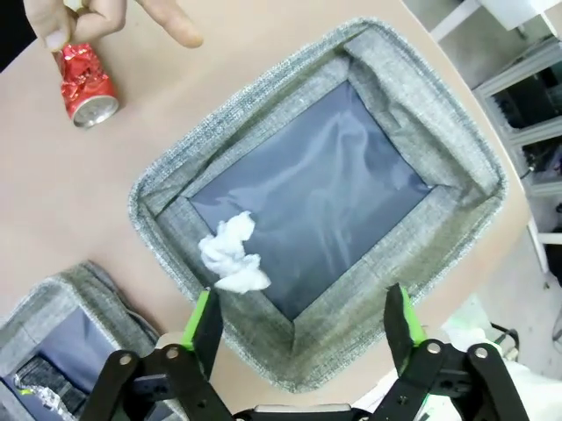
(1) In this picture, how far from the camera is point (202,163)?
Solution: 26.8 cm
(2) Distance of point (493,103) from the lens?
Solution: 123.7 cm
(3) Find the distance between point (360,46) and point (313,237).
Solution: 19.0 cm
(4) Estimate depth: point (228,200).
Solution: 29.8 cm
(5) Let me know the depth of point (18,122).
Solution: 26.9 cm
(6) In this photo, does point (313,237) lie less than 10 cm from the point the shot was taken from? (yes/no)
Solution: No
